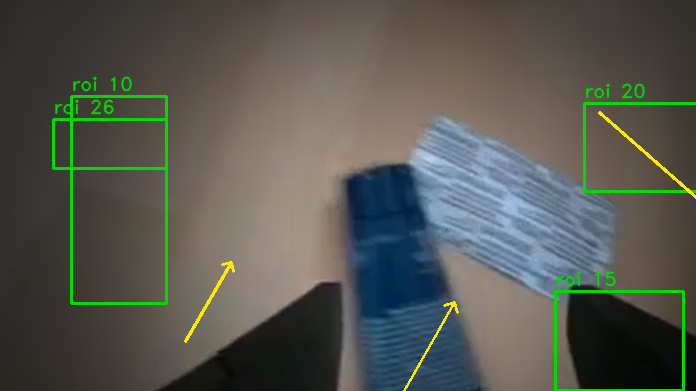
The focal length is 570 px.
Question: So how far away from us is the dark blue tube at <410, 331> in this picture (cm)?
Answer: 18.9

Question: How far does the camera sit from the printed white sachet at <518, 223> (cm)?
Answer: 22.7

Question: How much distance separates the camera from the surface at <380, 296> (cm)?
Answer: 19.1

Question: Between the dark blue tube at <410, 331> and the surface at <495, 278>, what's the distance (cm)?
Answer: 4.8

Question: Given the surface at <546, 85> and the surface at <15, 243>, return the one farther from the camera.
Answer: surface at <546, 85>

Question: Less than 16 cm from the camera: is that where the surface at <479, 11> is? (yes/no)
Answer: no

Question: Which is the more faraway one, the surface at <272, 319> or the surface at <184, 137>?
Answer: surface at <184, 137>

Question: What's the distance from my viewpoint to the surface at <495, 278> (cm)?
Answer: 21.8

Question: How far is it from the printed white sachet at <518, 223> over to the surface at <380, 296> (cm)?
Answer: 7.2

